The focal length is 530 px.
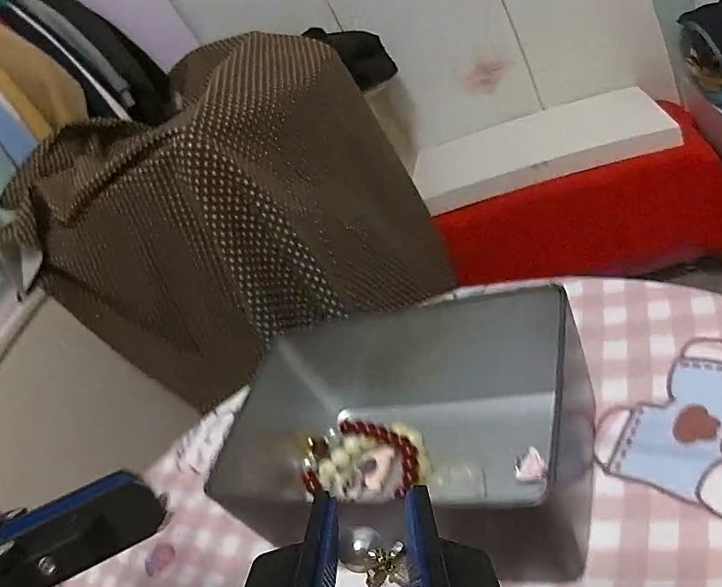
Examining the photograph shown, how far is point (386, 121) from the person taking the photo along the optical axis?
1.331m

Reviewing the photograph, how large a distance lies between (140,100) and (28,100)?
320mm

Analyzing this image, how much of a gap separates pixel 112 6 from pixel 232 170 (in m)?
0.941

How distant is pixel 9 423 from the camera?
2.316 feet

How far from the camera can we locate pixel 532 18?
116.3cm

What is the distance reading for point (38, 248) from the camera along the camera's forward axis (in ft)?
2.720

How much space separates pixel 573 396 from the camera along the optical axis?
17.3 centimetres

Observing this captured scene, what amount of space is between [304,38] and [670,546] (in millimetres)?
1055

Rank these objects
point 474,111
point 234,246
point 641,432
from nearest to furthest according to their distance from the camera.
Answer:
point 641,432 → point 234,246 → point 474,111

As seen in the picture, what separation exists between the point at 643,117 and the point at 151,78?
1.191 meters

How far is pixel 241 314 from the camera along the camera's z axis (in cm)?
81.4

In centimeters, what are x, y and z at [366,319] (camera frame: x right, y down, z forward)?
(0.3, 1.2, 24.1)

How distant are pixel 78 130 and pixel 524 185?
0.972 meters

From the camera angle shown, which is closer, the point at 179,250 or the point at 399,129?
the point at 179,250

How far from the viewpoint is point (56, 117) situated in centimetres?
95.4

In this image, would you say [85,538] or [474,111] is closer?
[85,538]

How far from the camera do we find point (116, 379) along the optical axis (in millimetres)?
949

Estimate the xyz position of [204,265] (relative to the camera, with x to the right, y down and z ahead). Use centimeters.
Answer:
(-23.2, -4.7, 76.8)

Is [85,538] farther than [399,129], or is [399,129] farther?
[399,129]

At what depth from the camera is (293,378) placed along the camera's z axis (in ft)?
0.876

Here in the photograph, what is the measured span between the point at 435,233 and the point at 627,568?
1.023 meters

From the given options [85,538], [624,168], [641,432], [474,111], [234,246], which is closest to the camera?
[85,538]

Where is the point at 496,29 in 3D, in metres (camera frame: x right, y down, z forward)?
(0.333, -0.685, 1.199)
